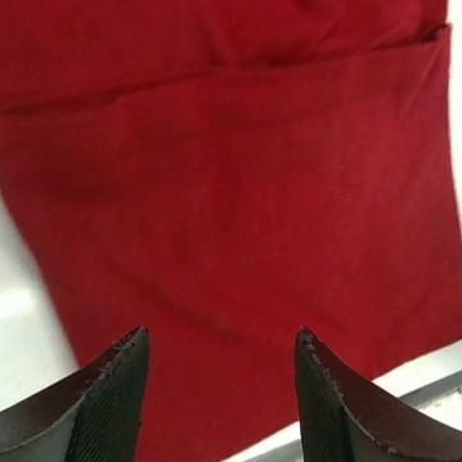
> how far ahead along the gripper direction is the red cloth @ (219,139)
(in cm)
Roughly 12.0 centimeters ahead of the tips.
